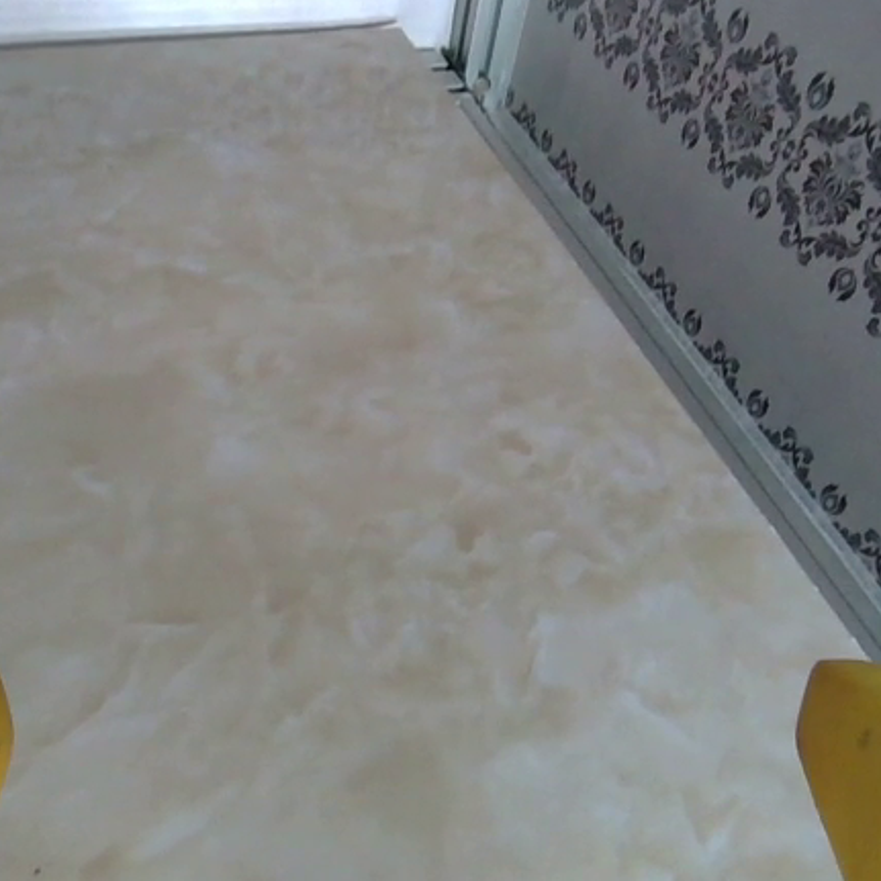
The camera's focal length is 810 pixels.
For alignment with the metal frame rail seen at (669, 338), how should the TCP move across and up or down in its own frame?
right: 14.1 cm / down: 8.3 cm

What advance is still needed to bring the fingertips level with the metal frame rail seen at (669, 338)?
32.6 cm

